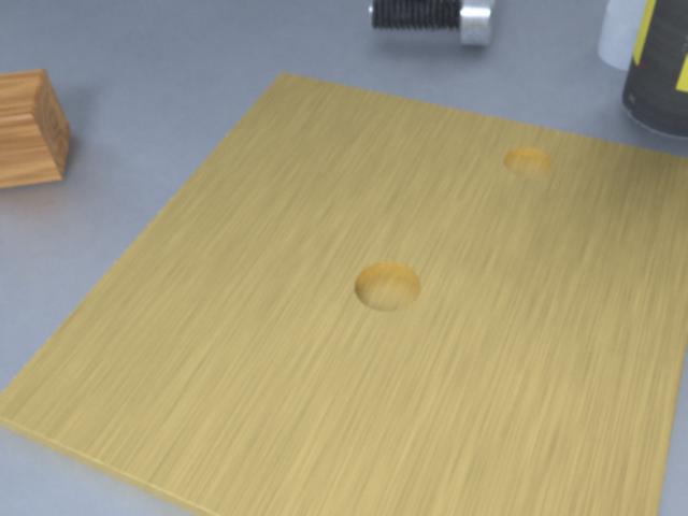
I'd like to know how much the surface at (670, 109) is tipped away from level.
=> About 90°
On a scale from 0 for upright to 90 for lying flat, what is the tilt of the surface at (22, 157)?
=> About 0°
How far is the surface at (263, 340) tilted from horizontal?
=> About 0°
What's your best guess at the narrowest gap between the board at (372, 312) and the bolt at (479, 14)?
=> About 5.1 cm
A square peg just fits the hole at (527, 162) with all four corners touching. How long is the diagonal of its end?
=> About 2.0 cm
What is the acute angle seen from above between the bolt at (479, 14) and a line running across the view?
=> About 10°
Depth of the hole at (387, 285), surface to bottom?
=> About 0.7 cm
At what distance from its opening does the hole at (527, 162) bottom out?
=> About 0.5 cm
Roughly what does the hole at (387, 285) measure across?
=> About 2.5 cm
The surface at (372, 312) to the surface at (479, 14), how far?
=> About 19.0 cm
